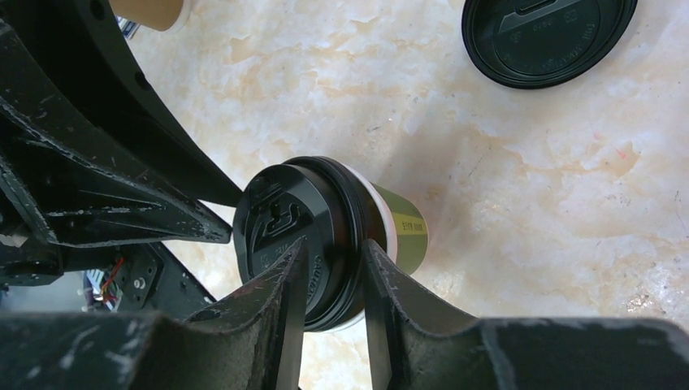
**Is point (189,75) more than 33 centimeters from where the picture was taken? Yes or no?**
yes

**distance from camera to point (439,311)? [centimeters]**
7.7 centimeters

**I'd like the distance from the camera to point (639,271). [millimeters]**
200 millimeters

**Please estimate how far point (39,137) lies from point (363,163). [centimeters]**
21.0 centimeters

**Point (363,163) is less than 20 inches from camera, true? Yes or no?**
yes

